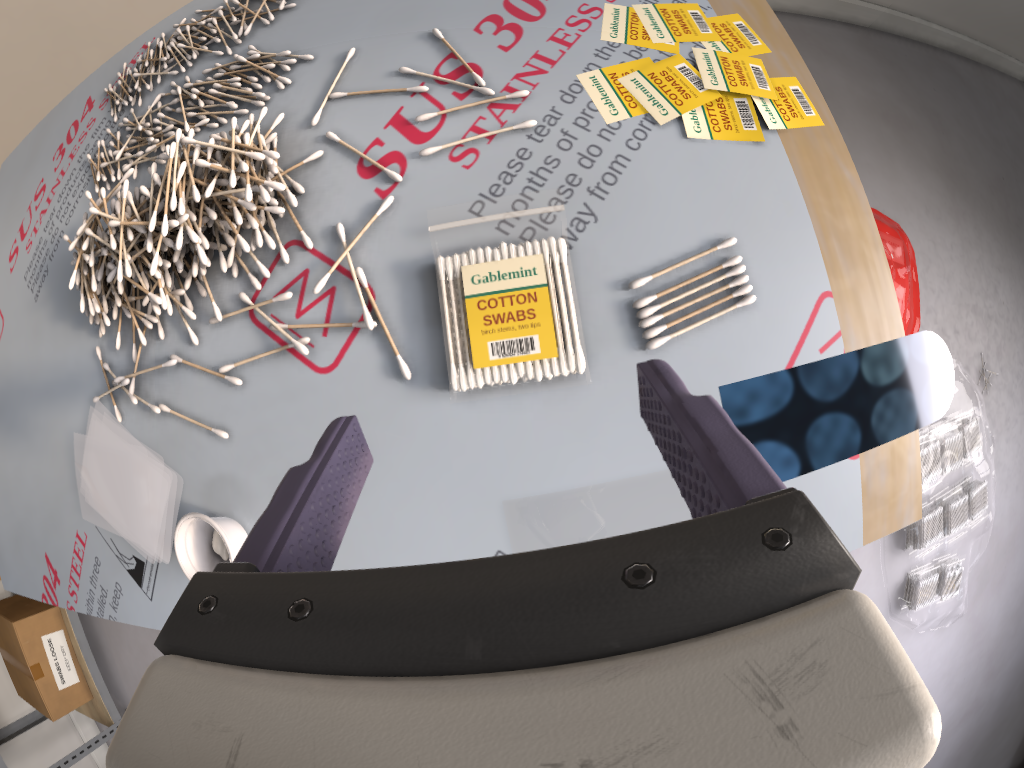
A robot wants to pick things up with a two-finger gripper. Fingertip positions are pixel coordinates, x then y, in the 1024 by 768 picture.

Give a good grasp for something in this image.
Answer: [[429, 325], [593, 300]]

